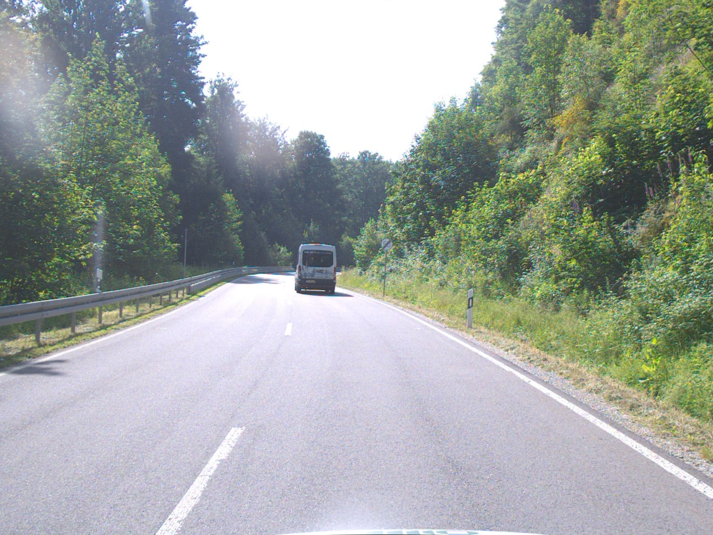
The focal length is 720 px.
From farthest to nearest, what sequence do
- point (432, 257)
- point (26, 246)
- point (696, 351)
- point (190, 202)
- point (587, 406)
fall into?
1. point (190, 202)
2. point (432, 257)
3. point (26, 246)
4. point (696, 351)
5. point (587, 406)

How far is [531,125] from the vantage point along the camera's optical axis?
143 feet

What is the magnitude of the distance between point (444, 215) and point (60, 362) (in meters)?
38.4

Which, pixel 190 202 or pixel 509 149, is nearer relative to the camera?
pixel 509 149

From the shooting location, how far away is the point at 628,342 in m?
12.8

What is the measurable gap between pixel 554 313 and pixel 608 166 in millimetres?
7205

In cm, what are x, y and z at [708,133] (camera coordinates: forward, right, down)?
(1956, 974, -355)

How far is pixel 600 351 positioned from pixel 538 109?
32.3 meters

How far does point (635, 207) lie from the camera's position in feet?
69.5

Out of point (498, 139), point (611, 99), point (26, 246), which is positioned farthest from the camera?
point (498, 139)

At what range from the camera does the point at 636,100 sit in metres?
28.2

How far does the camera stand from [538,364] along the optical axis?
37.3ft

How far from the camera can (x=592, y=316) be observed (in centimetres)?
1529

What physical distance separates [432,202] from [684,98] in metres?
27.7

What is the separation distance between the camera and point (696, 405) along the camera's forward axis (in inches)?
365

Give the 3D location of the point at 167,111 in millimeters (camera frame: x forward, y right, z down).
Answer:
(76556, -19894, -15714)

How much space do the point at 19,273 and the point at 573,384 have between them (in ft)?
52.8

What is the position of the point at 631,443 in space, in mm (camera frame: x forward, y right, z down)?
(6239, 2412, 1474)

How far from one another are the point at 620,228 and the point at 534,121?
78.7ft

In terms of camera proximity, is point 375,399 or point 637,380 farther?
point 637,380

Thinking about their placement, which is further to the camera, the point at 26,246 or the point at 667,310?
the point at 26,246

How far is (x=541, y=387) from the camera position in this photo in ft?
30.1

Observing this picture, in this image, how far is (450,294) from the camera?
2729 centimetres
